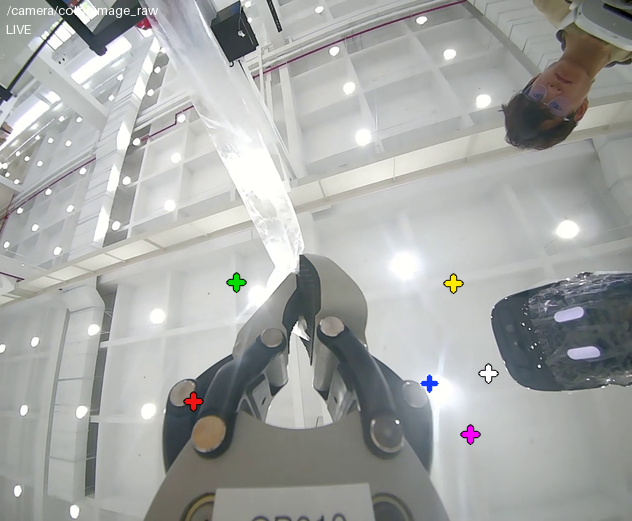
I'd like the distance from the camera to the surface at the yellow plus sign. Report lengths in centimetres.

It's 296 cm away.

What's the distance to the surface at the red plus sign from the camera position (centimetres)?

It's 7 cm away.

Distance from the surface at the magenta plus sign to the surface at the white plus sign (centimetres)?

approx 72 cm

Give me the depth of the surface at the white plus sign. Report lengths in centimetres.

266 cm or so.

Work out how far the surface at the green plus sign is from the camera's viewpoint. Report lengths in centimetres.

Close to 376 cm.

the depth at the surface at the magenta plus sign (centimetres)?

Roughly 260 cm from the viewpoint.

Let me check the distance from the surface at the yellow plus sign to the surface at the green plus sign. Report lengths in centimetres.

307 cm or so.

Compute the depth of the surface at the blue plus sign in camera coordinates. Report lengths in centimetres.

Maybe 277 cm.

